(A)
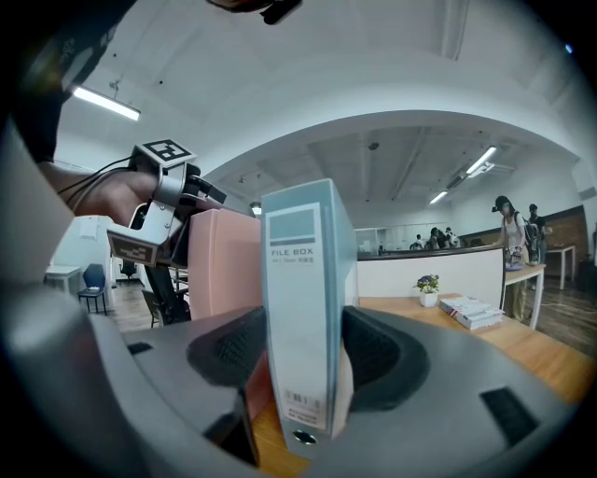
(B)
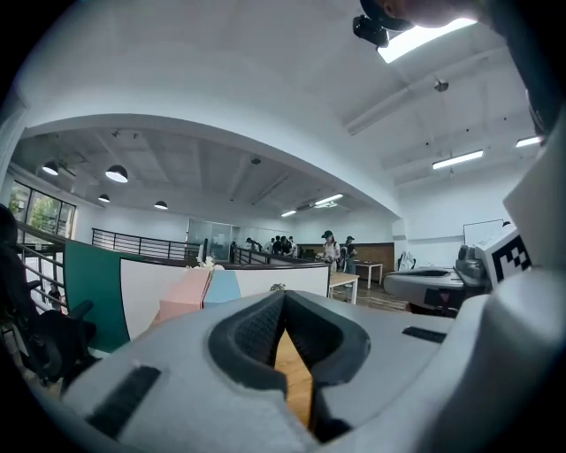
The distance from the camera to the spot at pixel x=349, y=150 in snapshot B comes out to 209.1 centimeters.
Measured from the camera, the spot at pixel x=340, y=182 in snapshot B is 184.6 centimeters away.
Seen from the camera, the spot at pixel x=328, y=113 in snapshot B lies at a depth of 193.4 centimeters.
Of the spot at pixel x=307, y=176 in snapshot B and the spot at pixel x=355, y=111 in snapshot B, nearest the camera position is the spot at pixel x=355, y=111 in snapshot B.
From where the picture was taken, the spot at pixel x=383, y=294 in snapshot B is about 285.0 centimeters away.
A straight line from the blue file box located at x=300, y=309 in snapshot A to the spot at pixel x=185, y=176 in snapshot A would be 22.5 centimeters long.
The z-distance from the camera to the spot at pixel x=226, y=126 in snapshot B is 102.6 centimeters.
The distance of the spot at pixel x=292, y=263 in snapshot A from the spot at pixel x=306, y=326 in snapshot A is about 4.2 centimeters.
